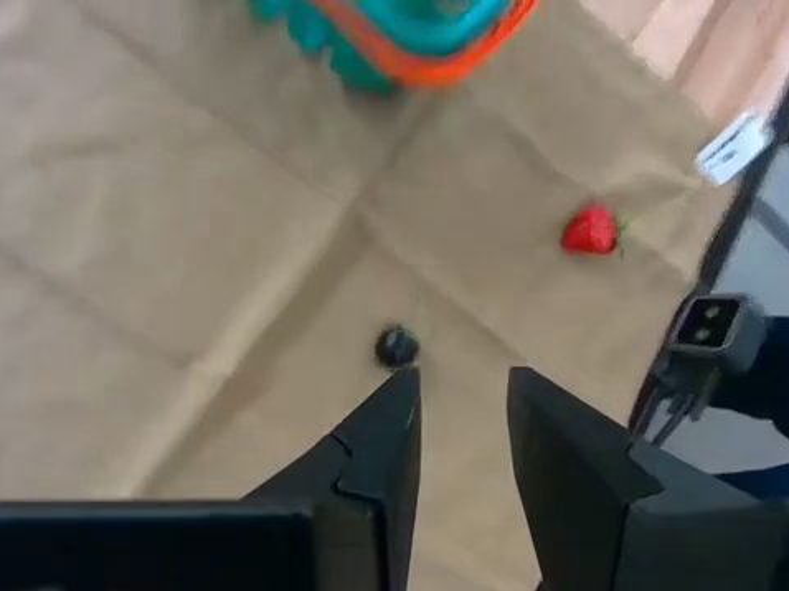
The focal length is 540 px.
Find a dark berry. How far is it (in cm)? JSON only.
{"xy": [395, 345], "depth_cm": 29.6}
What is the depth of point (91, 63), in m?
0.26
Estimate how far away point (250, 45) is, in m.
0.29
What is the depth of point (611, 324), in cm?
36.0
